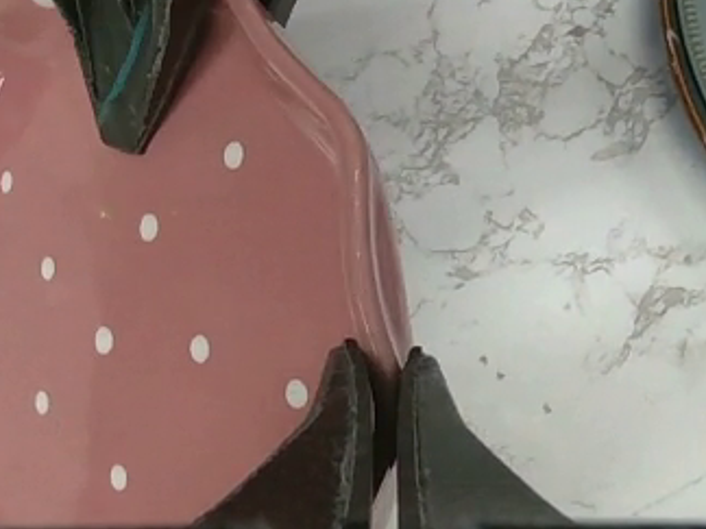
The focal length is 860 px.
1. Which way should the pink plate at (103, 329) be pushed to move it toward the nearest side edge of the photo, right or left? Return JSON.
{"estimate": "left"}
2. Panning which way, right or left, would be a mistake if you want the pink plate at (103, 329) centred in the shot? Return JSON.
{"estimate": "right"}
